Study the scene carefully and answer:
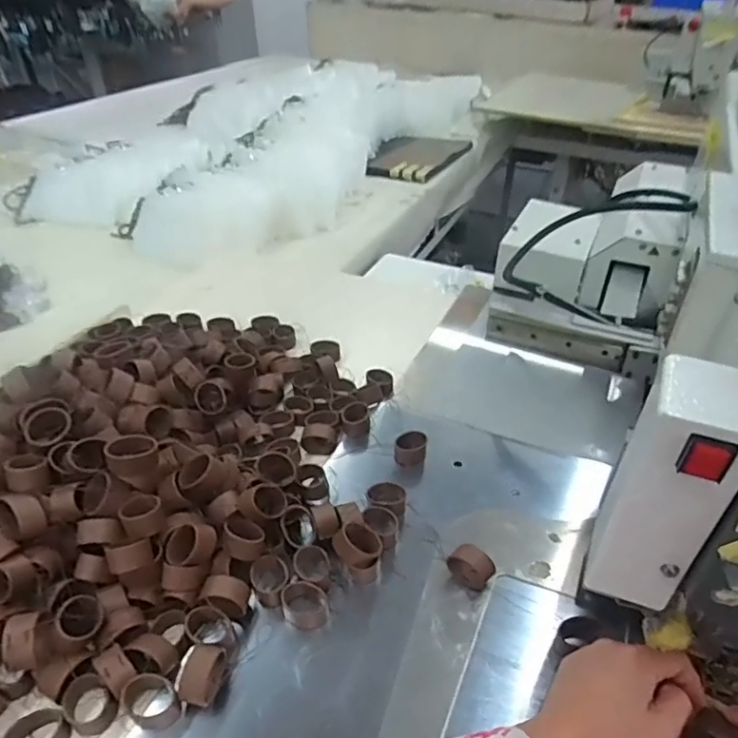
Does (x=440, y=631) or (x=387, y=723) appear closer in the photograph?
(x=387, y=723)

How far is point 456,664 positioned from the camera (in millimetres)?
379

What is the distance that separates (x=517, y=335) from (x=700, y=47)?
1484mm

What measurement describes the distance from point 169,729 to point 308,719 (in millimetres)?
91

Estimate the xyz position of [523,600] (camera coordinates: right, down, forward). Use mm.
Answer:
(120, 179, 412)

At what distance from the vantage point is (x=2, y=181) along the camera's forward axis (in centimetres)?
134.2

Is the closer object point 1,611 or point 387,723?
point 387,723

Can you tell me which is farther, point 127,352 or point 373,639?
point 127,352

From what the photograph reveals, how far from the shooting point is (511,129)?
193.5 centimetres

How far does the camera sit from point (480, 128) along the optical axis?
1906 mm

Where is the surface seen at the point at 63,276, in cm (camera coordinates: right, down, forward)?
(-51.3, -14.7, 104.2)

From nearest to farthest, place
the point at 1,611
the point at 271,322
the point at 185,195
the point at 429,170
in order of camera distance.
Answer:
the point at 1,611, the point at 271,322, the point at 185,195, the point at 429,170

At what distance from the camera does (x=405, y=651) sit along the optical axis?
38.8 centimetres

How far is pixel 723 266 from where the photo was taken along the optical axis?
35.1 centimetres

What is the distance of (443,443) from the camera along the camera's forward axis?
0.563 meters

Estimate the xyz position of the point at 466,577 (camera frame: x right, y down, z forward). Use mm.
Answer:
(78, 166, 427)

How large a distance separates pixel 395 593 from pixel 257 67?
218.1 centimetres

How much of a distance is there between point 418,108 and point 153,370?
1557 millimetres

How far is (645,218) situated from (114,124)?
1.638 meters

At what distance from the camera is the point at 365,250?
3.679ft

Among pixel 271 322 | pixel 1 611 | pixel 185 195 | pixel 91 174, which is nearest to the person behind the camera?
pixel 1 611

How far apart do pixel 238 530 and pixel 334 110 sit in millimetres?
1300

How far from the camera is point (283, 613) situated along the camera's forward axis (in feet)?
1.365
